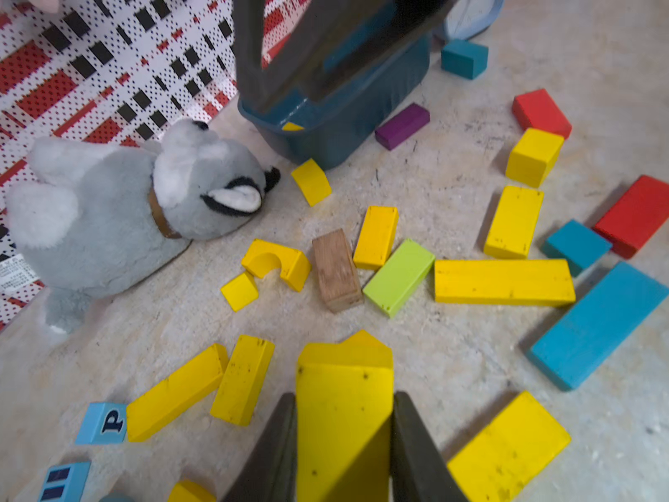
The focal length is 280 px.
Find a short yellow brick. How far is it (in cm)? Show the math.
Position in the image: (244, 377)
Endpoints: (224, 373), (262, 386)
Apparent span = √((262 − 224)² + (386 − 373)²) = 40 px
Actual span ≈ 3.3 cm
Depth = focal length × actual span ÷ apparent span = 280 × 3.3 ÷ 40 = 23.1 cm
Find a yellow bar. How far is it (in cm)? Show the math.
Position in the image: (534, 283)
Endpoints: (504, 260), (505, 304)
Apparent span = √((505 − 504)² + (304 − 260)²) = 44 px
Actual span ≈ 3.1 cm
Depth = focal length × actual span ÷ apparent span = 280 × 3.1 ÷ 44 = 19.7 cm
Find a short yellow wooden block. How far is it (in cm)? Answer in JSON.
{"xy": [523, 438], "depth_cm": 16.3}
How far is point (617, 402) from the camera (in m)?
0.169
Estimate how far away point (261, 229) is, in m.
0.325
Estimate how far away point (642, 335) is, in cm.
18.0
